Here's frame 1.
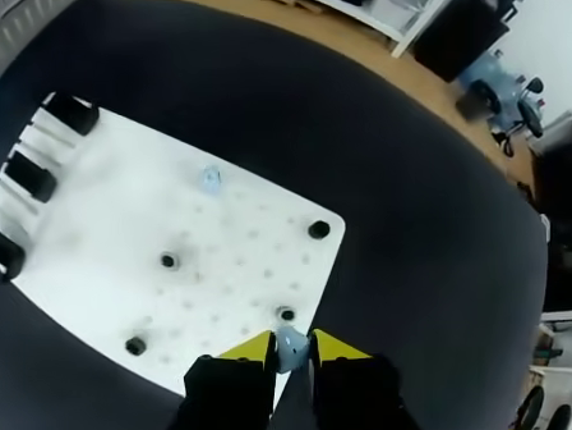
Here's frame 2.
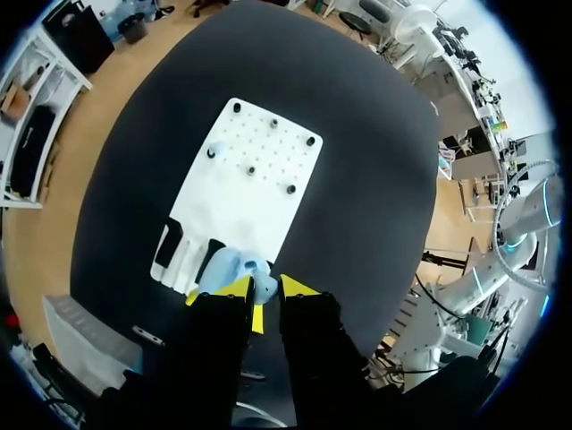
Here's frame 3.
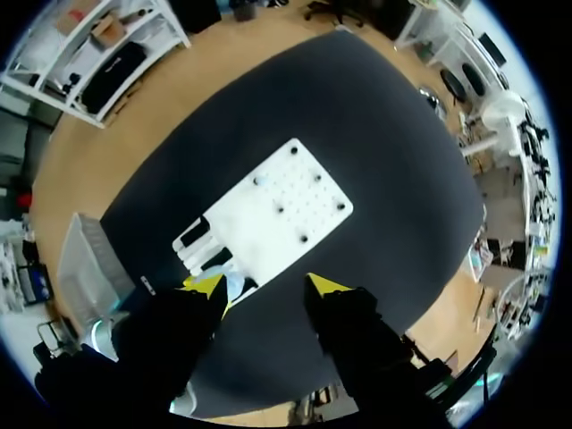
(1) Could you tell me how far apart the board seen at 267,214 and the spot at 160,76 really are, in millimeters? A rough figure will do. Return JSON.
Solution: {"result_mm": 1821}
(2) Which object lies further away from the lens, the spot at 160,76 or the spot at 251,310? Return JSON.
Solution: {"result": "spot at 160,76"}
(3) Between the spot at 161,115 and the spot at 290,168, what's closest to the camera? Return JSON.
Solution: {"result": "spot at 290,168"}
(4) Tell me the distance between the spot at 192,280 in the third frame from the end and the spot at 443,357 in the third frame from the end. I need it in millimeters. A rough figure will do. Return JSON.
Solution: {"result_mm": 230}
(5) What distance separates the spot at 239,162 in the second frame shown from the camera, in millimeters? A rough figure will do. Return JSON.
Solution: {"result_mm": 256}
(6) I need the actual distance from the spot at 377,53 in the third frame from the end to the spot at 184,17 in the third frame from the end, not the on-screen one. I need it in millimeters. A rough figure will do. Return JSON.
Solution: {"result_mm": 1612}
